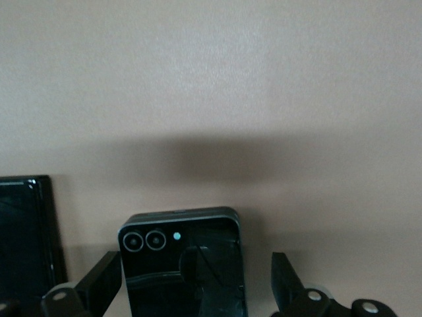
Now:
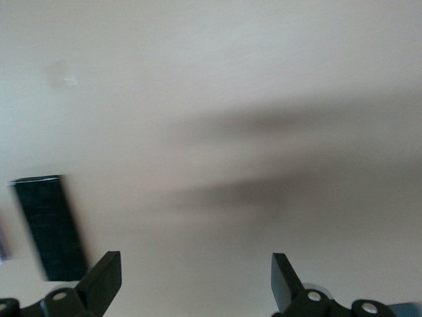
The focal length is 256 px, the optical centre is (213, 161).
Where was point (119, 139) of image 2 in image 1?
[199, 109]
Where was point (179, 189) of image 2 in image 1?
[305, 219]
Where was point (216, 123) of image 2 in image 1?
[409, 91]
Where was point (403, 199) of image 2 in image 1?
out of view
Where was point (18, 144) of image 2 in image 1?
out of view
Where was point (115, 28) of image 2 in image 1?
out of view
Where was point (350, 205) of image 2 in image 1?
out of view
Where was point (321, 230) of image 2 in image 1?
out of view
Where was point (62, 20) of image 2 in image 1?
out of view
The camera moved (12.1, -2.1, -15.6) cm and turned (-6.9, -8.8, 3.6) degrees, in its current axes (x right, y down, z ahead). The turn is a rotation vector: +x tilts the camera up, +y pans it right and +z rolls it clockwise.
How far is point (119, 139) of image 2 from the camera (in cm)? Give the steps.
Same point in image 1: (199, 109)
Lens distortion: small
Without the rotation = (199, 109) rotated by (6.9, 8.8, -3.6) degrees = (234, 75)
Shift in x = 234 - 119 = 115 px
Pixels from centre = 234 - 213 = 21 px
Depth = (focal length * move right - pixels from centre * move ahead) / shift = (256 * 12.1 - 21 * (-15.6)) / 115 = (3097.6 - (-327.6)) / 115 = 3425.2 / 115 = 29.8 cm
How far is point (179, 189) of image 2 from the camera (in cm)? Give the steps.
Same point in image 1: (305, 219)
Lens distortion: small
Without the rotation = (305, 219) rotated by (6.9, 8.8, -3.6) degrees = (353, 183)
Shift in x = 353 - 179 = 174 px
Pixels from centre = 353 - 213 = 140 px
Depth = (focal length * move right - pixels from centre * move ahead) / shift = (256 * 12.1 - 140 * (-15.6)) / 174 = (3097.6 - (-2184)) / 174 = 5281.6 / 174 = 30.4 cm
